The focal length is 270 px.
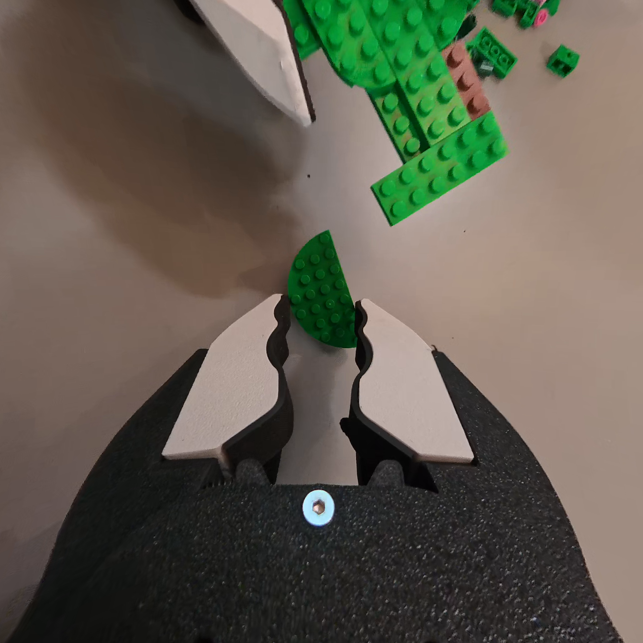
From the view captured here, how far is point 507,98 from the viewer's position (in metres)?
0.18

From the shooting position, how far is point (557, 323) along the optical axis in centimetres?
18.2

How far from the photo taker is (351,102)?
169 millimetres

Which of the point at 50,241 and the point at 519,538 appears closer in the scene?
the point at 519,538

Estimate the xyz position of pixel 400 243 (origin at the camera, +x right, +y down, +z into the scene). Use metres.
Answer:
(0.049, -0.048, 0.169)

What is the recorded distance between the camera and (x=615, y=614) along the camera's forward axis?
0.18 metres

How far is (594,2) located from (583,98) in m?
0.08

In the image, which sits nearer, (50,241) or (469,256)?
(50,241)

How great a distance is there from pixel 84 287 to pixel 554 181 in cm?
30.0

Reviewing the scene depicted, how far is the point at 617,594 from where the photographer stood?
177 millimetres

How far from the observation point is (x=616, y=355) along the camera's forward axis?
7.37 inches

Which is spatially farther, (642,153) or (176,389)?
(642,153)

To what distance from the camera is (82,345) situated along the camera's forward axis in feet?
0.46

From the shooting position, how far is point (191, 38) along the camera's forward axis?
0.16 metres

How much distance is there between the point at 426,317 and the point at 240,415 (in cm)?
13.4

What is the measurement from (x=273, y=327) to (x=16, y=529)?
0.546 ft

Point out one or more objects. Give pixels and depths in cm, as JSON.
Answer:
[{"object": "long green plate", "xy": [442, 166], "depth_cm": 9.5}, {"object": "desk", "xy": [139, 209], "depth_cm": 14.7}, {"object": "green half-round plate", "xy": [319, 292], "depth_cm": 14.1}]

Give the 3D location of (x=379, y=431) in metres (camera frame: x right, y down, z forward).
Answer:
(0.015, 0.027, 0.067)
